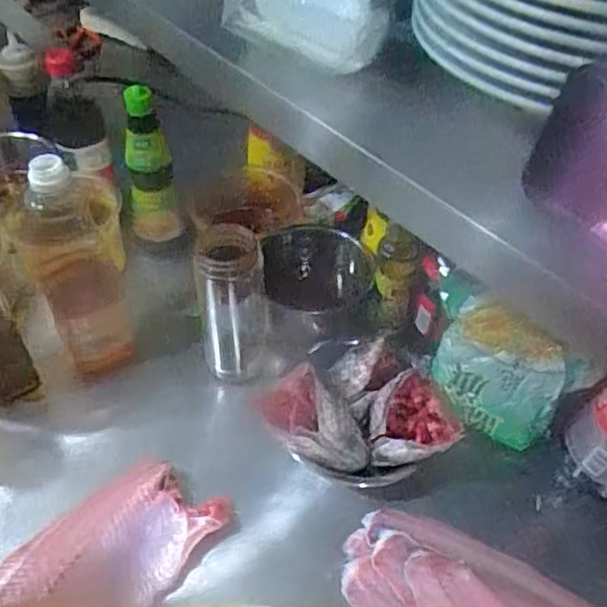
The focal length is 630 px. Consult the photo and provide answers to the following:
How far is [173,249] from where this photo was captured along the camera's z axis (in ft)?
2.68

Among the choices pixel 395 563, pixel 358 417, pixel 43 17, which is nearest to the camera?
pixel 395 563

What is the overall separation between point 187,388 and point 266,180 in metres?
0.28

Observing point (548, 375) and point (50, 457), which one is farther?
point (50, 457)

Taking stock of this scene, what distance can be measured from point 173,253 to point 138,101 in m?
0.20

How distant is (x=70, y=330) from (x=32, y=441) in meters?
0.12

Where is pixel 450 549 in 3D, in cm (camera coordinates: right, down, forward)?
(12.9, 21.5, 55.5)

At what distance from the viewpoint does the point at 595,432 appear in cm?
58.1

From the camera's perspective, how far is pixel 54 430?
0.67 metres

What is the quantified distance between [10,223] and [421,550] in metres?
0.59

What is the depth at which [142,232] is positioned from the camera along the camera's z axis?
806 mm

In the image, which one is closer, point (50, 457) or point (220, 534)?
point (220, 534)

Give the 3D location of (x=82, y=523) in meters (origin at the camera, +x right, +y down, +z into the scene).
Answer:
(-0.195, 0.194, 0.560)

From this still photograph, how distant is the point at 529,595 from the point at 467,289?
0.874 ft

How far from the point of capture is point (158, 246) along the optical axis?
81.4 cm

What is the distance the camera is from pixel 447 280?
0.61 meters

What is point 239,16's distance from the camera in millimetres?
469

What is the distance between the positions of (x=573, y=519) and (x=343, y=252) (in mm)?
364

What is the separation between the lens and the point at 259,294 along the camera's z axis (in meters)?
0.63

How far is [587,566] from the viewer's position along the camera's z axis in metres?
0.64

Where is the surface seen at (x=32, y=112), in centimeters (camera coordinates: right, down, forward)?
(-37.8, -26.6, 88.6)

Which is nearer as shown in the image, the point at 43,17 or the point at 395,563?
the point at 395,563

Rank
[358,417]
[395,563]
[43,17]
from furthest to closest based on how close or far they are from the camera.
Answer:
1. [43,17]
2. [358,417]
3. [395,563]
